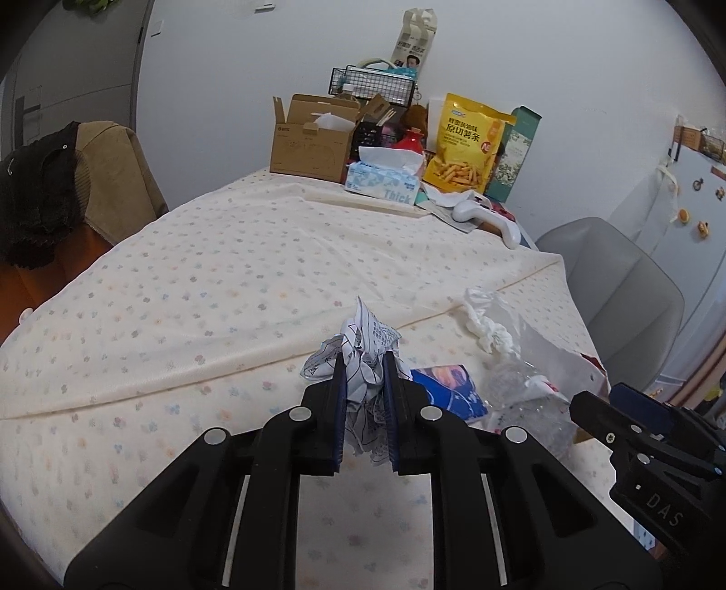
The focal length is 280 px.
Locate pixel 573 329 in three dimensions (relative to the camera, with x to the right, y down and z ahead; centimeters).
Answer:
(33.2, 6.1, 34.5)

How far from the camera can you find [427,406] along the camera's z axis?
0.265ft

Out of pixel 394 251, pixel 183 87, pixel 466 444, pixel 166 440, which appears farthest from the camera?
pixel 183 87

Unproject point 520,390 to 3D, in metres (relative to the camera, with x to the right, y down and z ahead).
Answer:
(0.113, 0.071, 0.168)

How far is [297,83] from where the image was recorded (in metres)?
0.813

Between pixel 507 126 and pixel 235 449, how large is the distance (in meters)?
1.053

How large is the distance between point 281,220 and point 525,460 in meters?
0.395

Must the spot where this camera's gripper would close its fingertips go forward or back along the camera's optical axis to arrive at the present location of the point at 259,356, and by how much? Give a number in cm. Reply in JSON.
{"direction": "forward", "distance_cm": 6.7}

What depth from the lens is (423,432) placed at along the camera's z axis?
7.3 centimetres

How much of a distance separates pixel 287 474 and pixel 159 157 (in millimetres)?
1677

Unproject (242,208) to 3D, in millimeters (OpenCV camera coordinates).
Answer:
(-184, -125, 388)

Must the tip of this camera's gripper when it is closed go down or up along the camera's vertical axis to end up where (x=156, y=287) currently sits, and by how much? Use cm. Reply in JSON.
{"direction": "up", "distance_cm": 3.8}

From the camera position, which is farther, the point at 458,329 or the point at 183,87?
the point at 183,87

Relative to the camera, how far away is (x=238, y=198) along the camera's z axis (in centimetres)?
40.5

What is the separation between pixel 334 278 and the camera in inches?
12.12

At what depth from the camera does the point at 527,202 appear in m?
0.903

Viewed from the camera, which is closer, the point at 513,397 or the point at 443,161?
the point at 513,397

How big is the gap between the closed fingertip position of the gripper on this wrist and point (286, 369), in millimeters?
100

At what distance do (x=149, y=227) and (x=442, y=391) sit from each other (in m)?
0.398

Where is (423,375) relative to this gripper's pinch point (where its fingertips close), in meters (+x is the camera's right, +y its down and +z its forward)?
(0.047, 0.032, 0.078)

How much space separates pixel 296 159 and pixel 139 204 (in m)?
0.333

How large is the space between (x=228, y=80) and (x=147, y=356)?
1217 mm

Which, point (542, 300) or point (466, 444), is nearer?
point (466, 444)

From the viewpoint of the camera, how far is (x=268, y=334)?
20.7 cm

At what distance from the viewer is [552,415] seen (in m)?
0.139

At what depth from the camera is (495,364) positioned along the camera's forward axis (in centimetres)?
25.8

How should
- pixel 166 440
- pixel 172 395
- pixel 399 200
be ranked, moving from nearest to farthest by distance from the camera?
pixel 166 440 < pixel 172 395 < pixel 399 200
